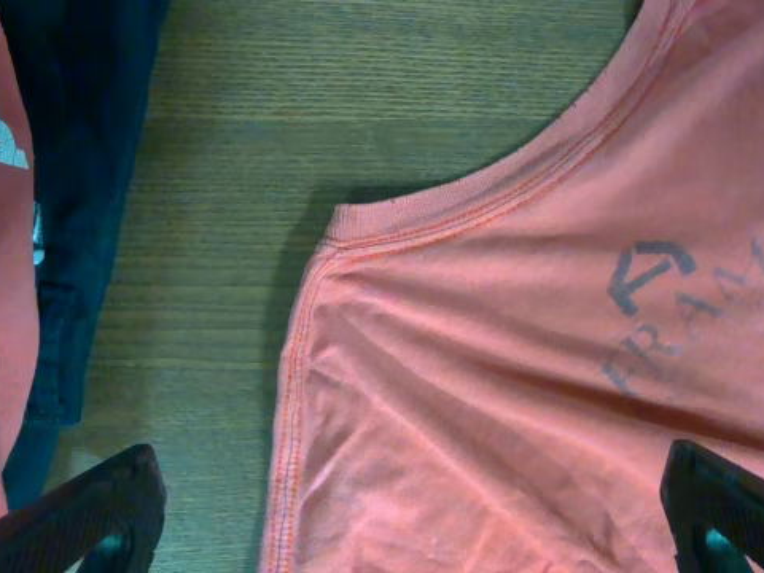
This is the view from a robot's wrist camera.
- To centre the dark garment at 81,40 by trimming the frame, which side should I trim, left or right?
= right
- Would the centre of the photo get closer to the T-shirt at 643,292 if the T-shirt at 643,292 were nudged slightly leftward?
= yes
